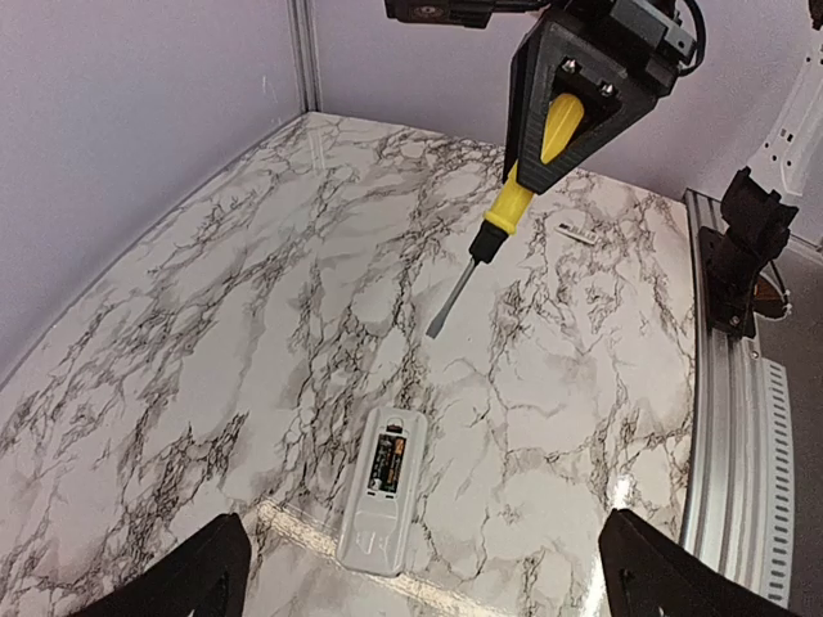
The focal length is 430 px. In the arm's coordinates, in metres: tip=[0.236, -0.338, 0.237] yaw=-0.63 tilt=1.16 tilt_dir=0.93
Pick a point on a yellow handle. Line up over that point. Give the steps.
Yellow handle: pixel (563, 118)
Where the gripper would land: (421, 609)
Error right in the picture ≈ 0.071 m
Error up in the picture ≈ 0.174 m
Picture right, in the arm's axes = (cos(yaw), sin(yaw)) = (cos(-0.63), sin(-0.63)) = (0.808, -0.589)
Picture up, in the arm's axes = (-sin(yaw), cos(yaw)) = (0.589, 0.808)
Move = error right × picture right + error up × picture up = 0.071 × (0.808, -0.589) + 0.174 × (0.589, 0.808) = (0.160, 0.099) m
New position = tip + move = (0.236, -0.338) + (0.160, 0.099) = (0.396, -0.239) m
Length of the move = √(0.160² + 0.099²) = 0.188 m
Lined up to begin with (within 0.02 m)? 0.188 ≥ 0.02, so no
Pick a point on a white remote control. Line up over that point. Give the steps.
White remote control: pixel (378, 513)
Where the gripper would land: (421, 609)
Error right in the picture ≈ -0.029 m
Error up in the picture ≈ 0.068 m
Picture right, in the arm's axes = (cos(yaw), sin(yaw)) = (cos(-0.63), sin(-0.63)) = (0.808, -0.589)
Picture up, in the arm's axes = (-sin(yaw), cos(yaw)) = (0.589, 0.808)
Move = error right × picture right + error up × picture up = -0.029 × (0.808, -0.589) + 0.068 × (0.589, 0.808) = (0.017, 0.072) m
New position = tip + move = (0.236, -0.338) + (0.017, 0.072) = (0.253, -0.266) m
Length of the move = √(0.017² + 0.072²) = 0.074 m
Lined up to begin with (within 0.02 m)? 0.074 ≥ 0.02, so no
